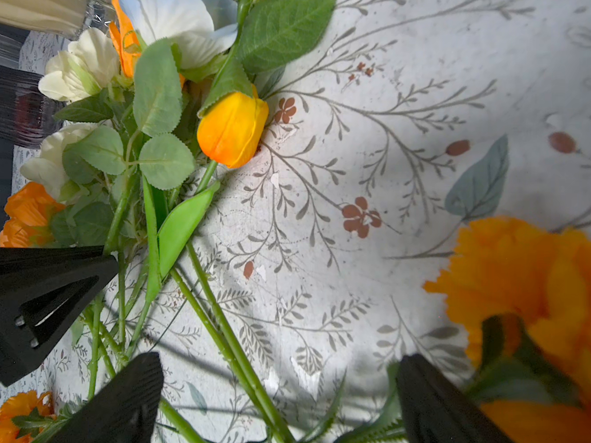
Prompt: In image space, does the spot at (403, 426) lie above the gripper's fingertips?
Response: no

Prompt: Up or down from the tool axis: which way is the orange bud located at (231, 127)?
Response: up

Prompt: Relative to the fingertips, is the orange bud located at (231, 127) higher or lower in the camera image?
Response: higher

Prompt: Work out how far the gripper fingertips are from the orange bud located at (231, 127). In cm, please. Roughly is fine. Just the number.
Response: 12

